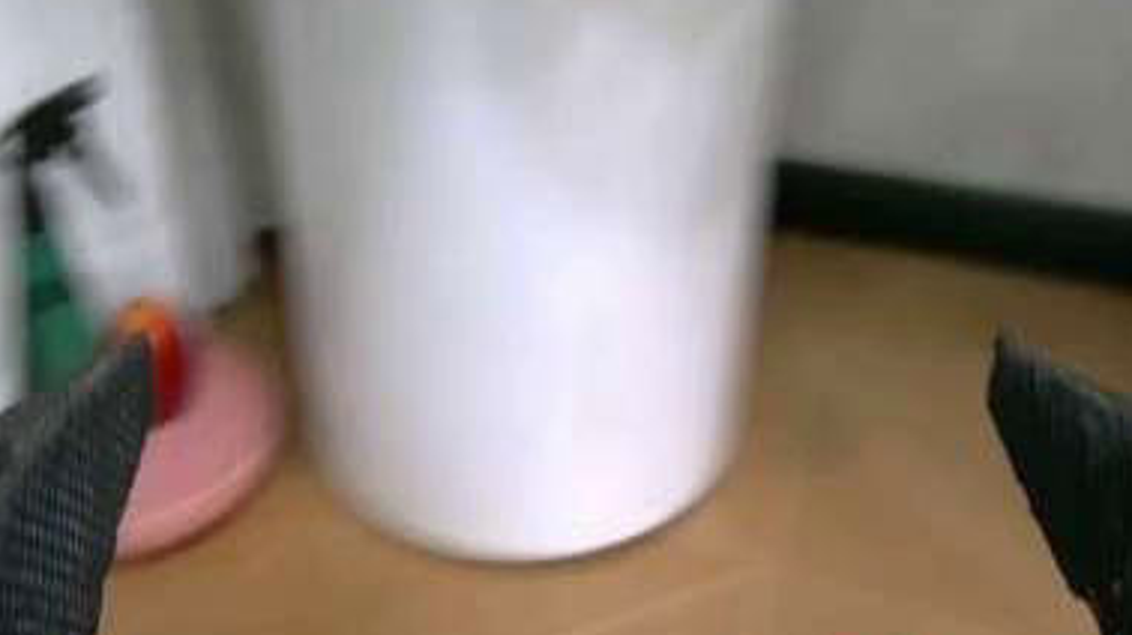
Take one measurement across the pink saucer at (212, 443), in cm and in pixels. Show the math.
Physical size ≈ 16.5 cm
Endpoints: (158, 549), (255, 362)
Size in pixels = √((255 - 158)² + (549 - 362)²) = 211 px
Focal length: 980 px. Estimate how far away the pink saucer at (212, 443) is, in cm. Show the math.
Distance = focal length × physical size / size in pixels = 980 × 16.5 / 211 = 76.6 cm
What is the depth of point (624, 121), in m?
0.558
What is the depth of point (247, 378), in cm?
81.6
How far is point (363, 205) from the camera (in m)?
0.608
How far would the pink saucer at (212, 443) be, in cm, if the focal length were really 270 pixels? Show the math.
Distance = focal length × physical size / size in pixels = 270 × 16.5 / 211 = 21.1 cm
